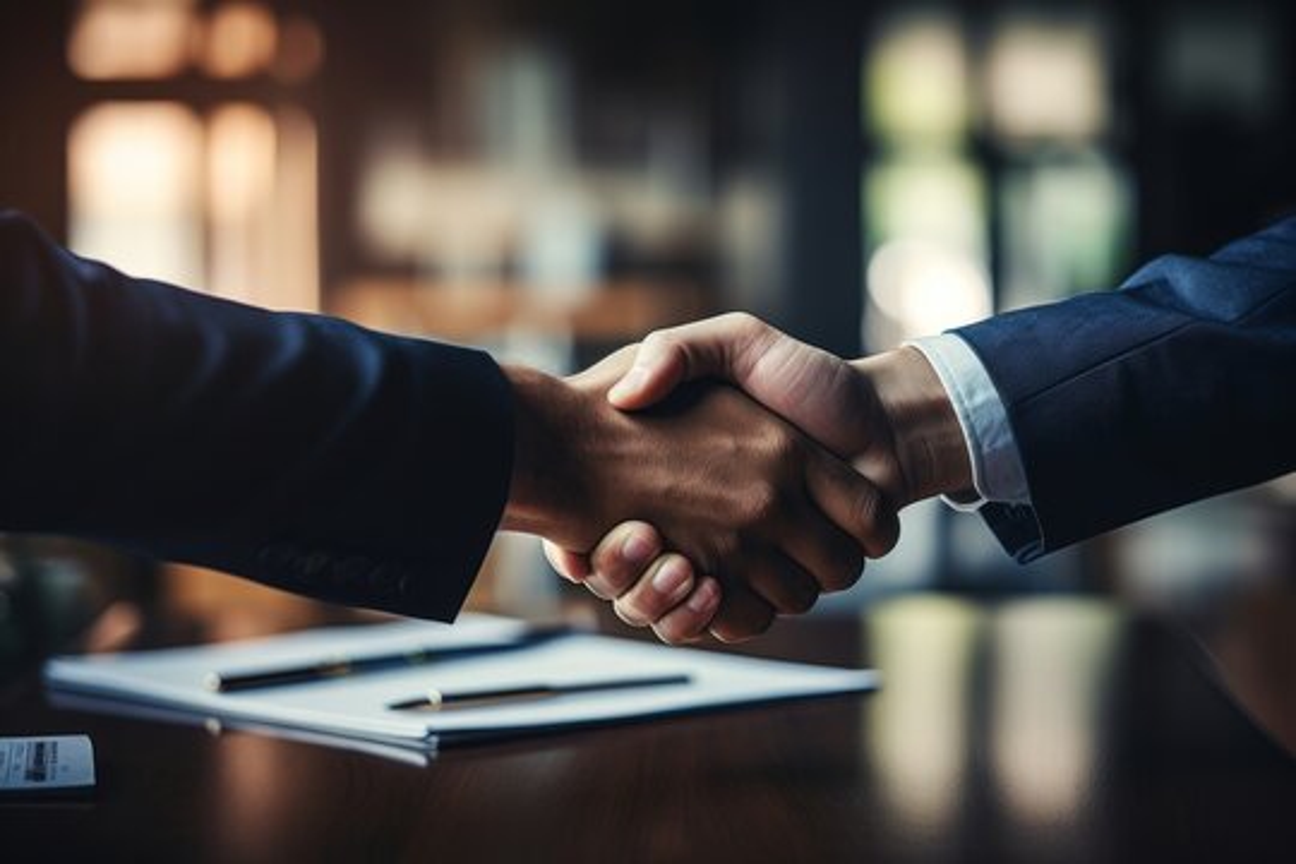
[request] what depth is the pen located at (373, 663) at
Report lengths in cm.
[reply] Its depth is about 92.3 cm.
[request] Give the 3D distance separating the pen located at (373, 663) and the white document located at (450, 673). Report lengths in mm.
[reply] Just about 29 mm.
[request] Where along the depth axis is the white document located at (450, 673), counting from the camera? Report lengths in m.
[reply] Close to 0.930 m.
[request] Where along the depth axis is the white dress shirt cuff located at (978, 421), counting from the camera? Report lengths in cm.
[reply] It's roughly 101.7 cm from the lens.
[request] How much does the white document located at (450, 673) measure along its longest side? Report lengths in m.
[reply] I'd guess 0.305 m.
